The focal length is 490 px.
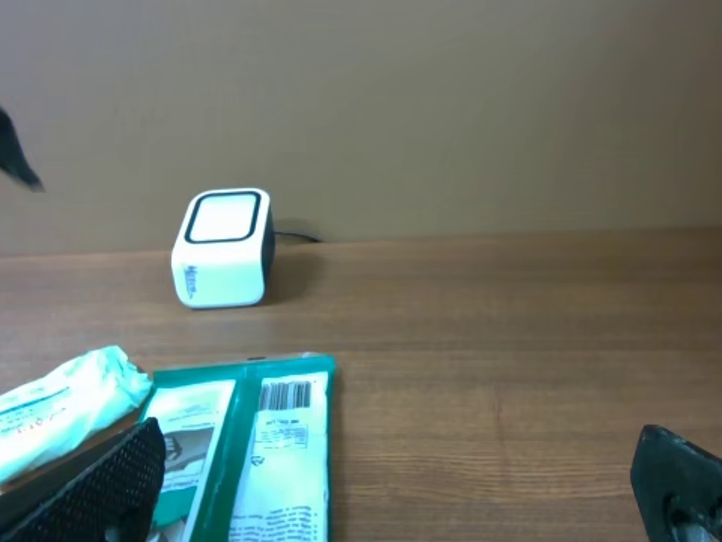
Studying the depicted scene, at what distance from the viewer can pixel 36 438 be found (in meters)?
0.330

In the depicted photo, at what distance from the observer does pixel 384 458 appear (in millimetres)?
317

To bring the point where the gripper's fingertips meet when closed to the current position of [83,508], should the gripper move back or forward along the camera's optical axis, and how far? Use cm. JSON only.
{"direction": "back", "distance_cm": 2.0}

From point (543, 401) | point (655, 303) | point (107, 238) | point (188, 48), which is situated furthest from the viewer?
point (107, 238)

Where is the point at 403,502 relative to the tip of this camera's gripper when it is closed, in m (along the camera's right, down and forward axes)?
(0.019, 0.102, 0.192)

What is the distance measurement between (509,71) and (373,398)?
387mm

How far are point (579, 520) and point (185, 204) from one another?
21.61 inches

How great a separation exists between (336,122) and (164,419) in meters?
0.370

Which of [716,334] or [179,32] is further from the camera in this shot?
[179,32]

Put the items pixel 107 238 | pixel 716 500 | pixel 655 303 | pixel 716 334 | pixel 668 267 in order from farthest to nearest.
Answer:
pixel 107 238
pixel 668 267
pixel 655 303
pixel 716 334
pixel 716 500

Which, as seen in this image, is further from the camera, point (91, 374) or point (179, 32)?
point (179, 32)

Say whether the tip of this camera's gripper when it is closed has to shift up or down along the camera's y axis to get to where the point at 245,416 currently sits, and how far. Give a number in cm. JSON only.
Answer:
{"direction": "down", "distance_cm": 6.3}

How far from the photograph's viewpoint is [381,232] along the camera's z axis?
2.070 feet

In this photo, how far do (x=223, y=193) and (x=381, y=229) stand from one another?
0.644 feet

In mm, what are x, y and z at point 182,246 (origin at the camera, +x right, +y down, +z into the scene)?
(-176, -25, 499)

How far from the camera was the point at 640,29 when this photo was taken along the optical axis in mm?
497

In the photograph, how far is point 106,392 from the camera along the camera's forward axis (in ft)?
1.182

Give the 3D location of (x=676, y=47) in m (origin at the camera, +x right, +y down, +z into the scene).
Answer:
(0.344, -0.244, 0.501)

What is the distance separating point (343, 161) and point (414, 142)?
88 mm

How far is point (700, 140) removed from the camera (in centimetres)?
54.5

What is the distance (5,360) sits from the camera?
45.8 centimetres

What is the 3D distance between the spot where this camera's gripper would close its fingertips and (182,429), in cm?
27.2

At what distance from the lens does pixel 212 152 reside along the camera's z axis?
597mm

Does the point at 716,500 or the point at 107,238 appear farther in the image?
the point at 107,238

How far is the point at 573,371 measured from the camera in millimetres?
374

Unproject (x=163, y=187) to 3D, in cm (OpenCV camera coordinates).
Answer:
(-24.3, -10.3, 62.1)

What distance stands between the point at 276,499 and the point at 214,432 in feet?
0.229
